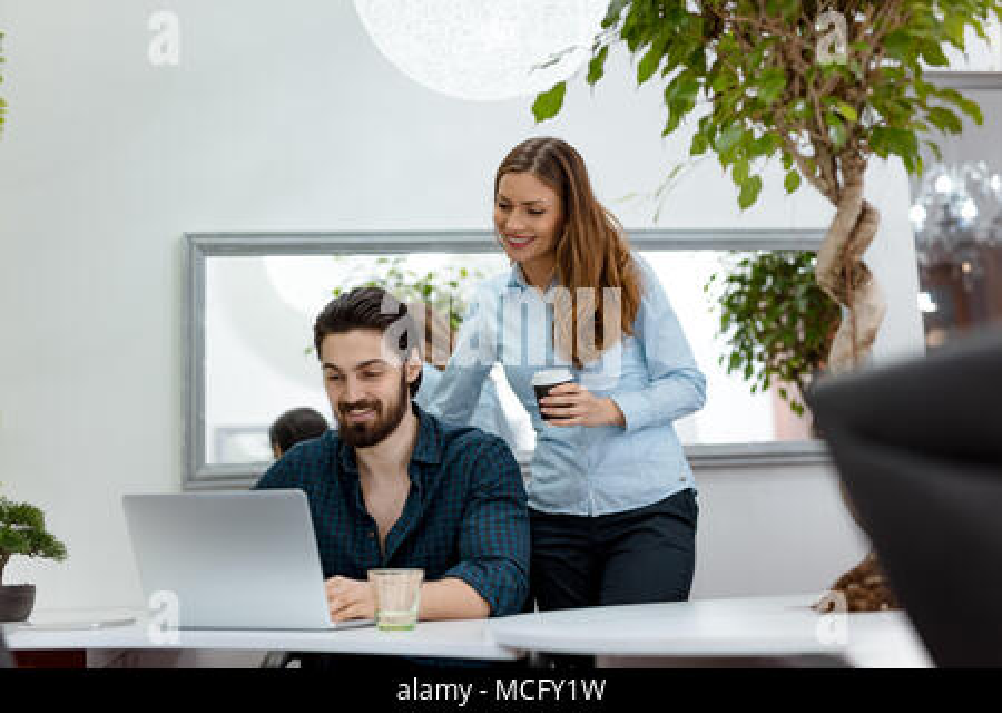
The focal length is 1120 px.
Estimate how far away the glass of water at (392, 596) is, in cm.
146.6
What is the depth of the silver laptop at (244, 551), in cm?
151.1
